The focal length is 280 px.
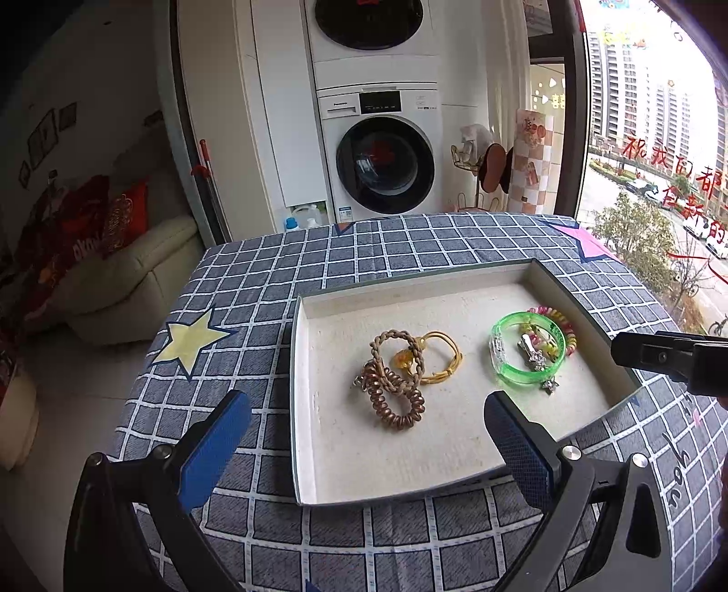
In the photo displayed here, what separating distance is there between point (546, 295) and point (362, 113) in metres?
1.247

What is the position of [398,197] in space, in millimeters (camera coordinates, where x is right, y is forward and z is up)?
(150, 1267, 547)

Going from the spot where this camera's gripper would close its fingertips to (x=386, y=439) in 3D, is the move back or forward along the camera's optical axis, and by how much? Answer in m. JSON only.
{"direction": "forward", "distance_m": 0.066}

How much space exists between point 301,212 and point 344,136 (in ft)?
1.593

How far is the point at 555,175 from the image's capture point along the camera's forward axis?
0.948 metres

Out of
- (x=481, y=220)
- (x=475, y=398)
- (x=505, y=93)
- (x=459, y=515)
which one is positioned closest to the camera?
(x=459, y=515)

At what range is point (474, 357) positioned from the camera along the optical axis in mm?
243

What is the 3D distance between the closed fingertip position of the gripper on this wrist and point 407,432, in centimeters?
9.4

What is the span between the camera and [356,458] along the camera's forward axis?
18.7 centimetres

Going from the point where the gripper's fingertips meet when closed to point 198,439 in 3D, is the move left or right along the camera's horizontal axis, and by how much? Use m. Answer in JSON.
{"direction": "left", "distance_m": 0.053}

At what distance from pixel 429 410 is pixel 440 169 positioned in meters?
1.401

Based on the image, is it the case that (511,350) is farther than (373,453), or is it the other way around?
(511,350)

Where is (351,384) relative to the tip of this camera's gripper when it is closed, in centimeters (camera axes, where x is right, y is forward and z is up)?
(-1.3, 10.8, -2.9)

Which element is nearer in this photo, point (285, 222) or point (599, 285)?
point (599, 285)

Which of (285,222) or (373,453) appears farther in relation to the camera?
(285,222)

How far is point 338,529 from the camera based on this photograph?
0.147m

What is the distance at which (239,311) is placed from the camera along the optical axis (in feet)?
1.101

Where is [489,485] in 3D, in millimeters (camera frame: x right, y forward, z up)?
(87, 158, -124)

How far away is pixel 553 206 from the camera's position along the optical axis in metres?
1.051

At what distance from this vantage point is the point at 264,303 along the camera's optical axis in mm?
345

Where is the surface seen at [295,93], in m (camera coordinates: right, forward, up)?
(-0.340, 1.012, 1.042)

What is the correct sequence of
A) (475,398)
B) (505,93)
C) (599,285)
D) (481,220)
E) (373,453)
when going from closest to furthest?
(373,453) < (475,398) < (599,285) < (481,220) < (505,93)

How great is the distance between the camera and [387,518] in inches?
5.97

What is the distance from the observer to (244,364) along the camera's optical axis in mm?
269

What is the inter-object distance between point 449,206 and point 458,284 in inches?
51.38

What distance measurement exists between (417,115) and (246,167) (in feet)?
2.745

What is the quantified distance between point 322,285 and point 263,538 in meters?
0.292
